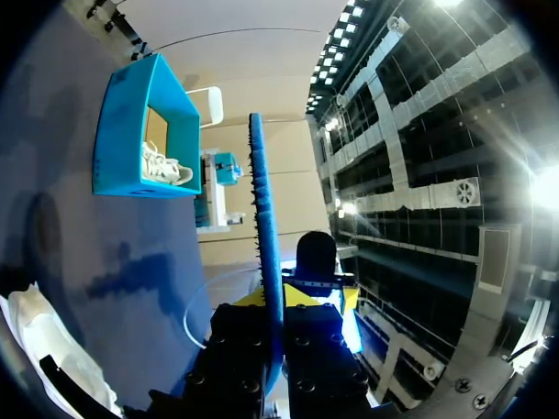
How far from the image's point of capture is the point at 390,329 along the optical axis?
408.6 centimetres

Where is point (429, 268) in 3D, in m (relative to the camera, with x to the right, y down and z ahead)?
(3.409, 1.331, 3.306)

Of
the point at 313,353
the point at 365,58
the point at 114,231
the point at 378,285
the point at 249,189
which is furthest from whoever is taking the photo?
the point at 378,285

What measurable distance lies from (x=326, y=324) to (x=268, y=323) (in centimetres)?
2.5

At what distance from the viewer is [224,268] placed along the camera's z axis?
2097 mm

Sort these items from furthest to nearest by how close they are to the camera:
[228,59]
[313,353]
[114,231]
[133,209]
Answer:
[228,59] → [133,209] → [114,231] → [313,353]

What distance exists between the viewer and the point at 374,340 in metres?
4.641

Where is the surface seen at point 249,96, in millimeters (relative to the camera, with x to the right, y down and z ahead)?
(-392, -1461, 2190)

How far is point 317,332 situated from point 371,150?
5.585 m

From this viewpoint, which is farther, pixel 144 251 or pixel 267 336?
pixel 144 251

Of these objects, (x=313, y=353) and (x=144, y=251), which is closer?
(x=313, y=353)

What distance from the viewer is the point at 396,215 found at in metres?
4.291

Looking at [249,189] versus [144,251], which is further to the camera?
[249,189]

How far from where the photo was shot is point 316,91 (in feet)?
18.098

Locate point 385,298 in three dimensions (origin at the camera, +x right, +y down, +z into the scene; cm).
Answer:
(302.6, 254.7, 455.1)

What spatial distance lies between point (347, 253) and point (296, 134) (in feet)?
14.884

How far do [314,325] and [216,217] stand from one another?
1.731 meters

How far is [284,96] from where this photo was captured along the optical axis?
227.8 centimetres

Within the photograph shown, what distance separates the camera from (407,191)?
3775 millimetres

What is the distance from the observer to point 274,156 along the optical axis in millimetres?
2472

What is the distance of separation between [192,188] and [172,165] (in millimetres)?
146

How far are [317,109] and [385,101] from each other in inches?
125.75

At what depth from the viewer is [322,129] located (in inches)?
263.95
